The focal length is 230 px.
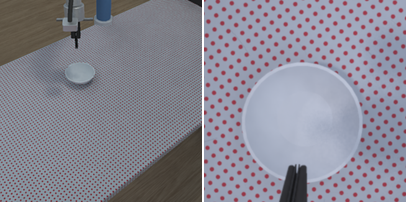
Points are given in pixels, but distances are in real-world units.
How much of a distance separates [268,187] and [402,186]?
0.143 meters

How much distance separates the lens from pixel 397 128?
23.7 centimetres

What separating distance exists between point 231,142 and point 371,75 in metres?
0.164

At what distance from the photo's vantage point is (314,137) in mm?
240

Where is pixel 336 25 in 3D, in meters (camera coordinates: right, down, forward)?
(0.033, -0.080, 0.237)

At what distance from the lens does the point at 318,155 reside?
9.14 inches

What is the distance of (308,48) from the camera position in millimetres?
241

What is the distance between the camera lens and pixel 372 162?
241 millimetres

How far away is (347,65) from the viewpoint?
0.238 metres

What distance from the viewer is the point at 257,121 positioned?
228 mm

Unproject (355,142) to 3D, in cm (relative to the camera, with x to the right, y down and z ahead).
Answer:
(4.6, 3.8, 20.7)

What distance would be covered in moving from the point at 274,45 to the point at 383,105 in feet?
0.434

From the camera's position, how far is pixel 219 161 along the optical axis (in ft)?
0.832

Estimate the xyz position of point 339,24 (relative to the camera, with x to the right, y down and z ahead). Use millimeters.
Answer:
(36, -81, 237)

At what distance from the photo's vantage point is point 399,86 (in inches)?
9.24
